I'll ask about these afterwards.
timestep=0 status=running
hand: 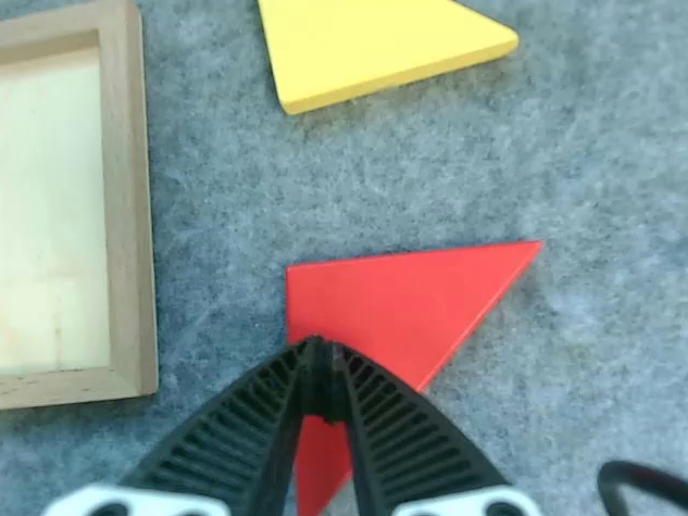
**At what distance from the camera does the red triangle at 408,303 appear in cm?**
~12.5 cm

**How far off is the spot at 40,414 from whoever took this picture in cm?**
~14.9 cm

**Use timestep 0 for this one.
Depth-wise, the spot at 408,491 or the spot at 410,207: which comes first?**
The spot at 408,491

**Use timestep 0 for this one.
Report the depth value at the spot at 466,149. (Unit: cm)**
~14.2 cm

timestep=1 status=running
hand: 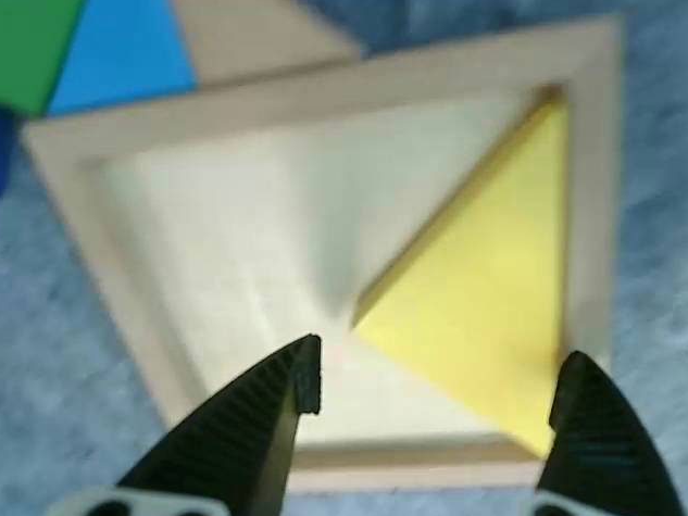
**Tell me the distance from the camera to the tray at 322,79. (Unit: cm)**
~9.7 cm

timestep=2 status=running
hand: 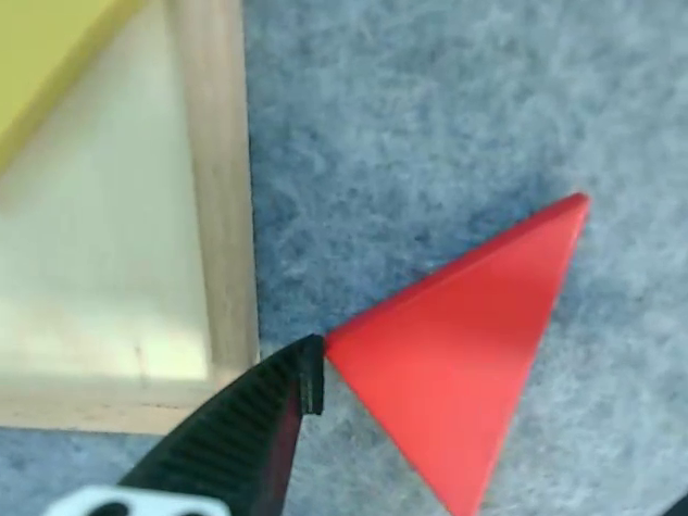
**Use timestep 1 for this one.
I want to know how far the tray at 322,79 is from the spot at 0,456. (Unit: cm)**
~18.1 cm

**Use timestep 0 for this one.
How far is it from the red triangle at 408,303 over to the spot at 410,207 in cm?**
~3.2 cm

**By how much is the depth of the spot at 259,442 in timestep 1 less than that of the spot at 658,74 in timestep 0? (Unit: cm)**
4.7 cm

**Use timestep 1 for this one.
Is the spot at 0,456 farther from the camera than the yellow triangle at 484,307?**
Yes

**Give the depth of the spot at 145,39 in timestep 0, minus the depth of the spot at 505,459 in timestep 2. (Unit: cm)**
2.5 cm

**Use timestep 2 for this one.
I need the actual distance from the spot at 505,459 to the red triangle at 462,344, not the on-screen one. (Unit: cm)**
~5.1 cm

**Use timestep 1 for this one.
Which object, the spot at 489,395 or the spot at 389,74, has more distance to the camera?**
The spot at 489,395

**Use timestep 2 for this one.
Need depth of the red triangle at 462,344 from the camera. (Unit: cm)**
~10.8 cm

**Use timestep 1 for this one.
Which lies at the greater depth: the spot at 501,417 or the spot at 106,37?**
The spot at 501,417

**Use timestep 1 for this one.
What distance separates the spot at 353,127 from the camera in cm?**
~10.4 cm

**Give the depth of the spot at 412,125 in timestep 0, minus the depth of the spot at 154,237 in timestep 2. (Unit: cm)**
3.0 cm

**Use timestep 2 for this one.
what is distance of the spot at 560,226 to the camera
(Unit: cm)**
~9.6 cm

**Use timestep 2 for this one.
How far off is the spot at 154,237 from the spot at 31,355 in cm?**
~5.0 cm

